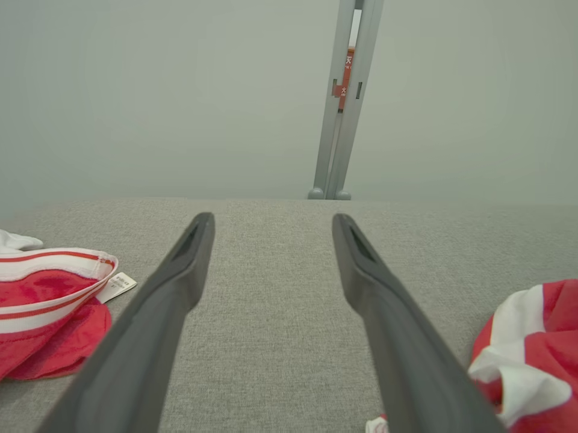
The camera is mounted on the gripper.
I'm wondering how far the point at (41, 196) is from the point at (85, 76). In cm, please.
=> 32.5 centimeters.
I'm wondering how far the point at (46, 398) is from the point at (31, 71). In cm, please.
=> 64.4 centimeters.
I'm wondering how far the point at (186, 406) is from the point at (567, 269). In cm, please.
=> 40.6 centimeters.
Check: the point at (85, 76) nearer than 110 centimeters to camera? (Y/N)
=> Y.
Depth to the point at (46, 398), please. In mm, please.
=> 170 millimeters.
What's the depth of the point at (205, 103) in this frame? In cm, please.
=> 60.2 centimeters.
